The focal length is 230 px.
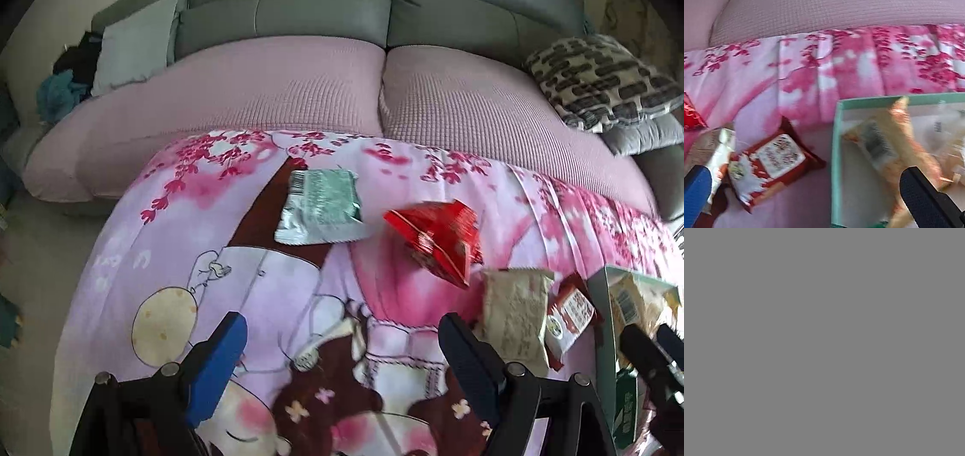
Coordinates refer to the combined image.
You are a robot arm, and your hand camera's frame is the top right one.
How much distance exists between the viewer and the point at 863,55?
0.906 ft

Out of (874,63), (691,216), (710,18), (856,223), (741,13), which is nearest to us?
(691,216)

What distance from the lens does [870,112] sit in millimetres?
208

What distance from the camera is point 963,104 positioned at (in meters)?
0.206

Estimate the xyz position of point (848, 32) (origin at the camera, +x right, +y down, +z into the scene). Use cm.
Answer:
(3.6, -11.6, 31.1)

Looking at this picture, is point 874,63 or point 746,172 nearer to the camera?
point 746,172

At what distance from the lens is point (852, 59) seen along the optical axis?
273mm

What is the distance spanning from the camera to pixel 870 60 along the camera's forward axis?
0.269 meters

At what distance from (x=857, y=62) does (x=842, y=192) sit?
15.8cm

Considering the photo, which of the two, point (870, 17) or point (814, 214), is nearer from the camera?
point (814, 214)

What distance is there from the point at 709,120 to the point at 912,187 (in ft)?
0.728

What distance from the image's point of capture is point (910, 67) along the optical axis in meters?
0.260

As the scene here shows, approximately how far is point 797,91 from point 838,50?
0.274ft

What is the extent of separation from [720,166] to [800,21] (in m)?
0.267

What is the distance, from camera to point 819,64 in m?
0.272

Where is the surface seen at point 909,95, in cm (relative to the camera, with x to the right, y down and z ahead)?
(7.9, -1.6, 20.0)

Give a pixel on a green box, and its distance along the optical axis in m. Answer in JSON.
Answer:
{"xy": [940, 96], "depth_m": 0.199}

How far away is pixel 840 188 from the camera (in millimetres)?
178

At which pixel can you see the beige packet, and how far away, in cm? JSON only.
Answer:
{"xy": [714, 154], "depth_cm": 17.2}
